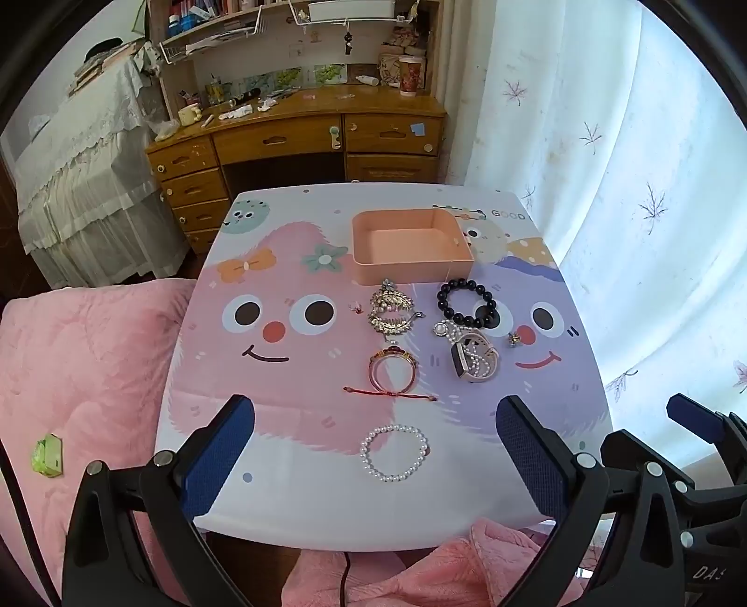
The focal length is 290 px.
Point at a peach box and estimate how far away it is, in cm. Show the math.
Location: (411, 245)
Opposite edges: (353, 248), (466, 243)
Size in the image = sqrt((466 - 353)^2 + (248 - 243)^2) = 113 px
Actual size ≈ 18.5 cm
Distance = focal length * actual size / size in the image = 290 * 18.5 / 113 = 47.5 cm
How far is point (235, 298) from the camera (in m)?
0.426
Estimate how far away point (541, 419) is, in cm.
32.1
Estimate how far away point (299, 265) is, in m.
0.462
